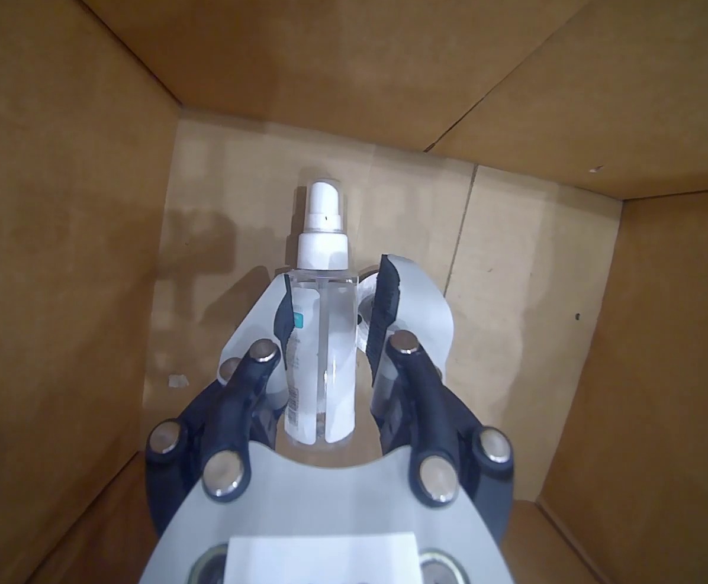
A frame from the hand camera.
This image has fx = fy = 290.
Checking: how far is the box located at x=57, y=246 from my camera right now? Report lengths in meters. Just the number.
0.090

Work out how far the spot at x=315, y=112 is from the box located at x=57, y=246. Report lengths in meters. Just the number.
0.122

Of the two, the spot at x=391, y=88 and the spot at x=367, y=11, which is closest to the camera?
spot at x=367, y=11

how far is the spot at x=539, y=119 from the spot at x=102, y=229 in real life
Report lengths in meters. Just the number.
0.189

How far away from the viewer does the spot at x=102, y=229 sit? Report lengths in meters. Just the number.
0.111

